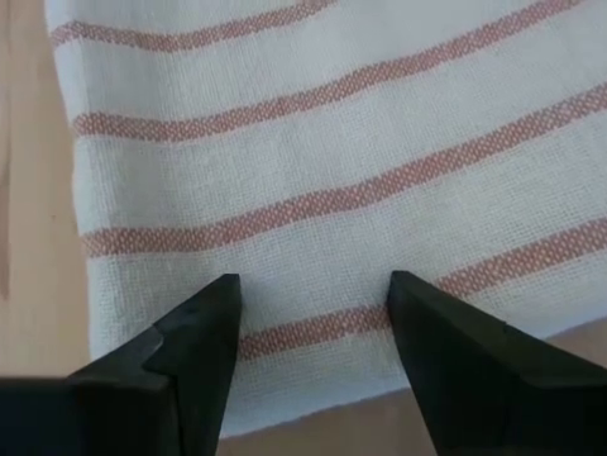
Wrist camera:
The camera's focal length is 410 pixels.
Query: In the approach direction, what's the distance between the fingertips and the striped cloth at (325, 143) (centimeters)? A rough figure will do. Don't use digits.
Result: three centimetres
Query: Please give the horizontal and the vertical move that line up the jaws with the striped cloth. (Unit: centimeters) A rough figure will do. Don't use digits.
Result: right: zero centimetres, up: four centimetres
